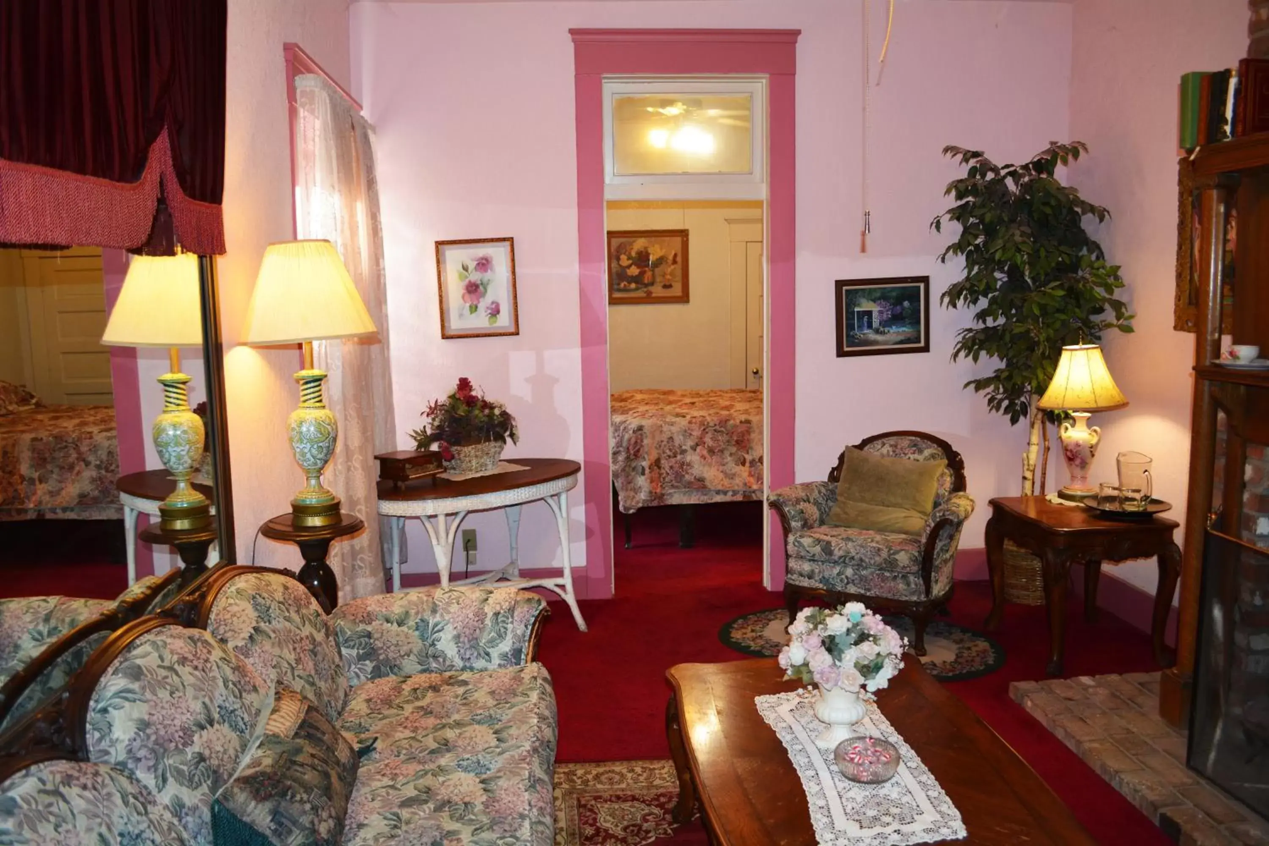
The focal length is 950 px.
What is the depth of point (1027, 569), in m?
4.707
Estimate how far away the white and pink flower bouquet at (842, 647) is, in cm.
231.1
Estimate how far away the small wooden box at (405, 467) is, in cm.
417.2
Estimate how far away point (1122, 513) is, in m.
3.836
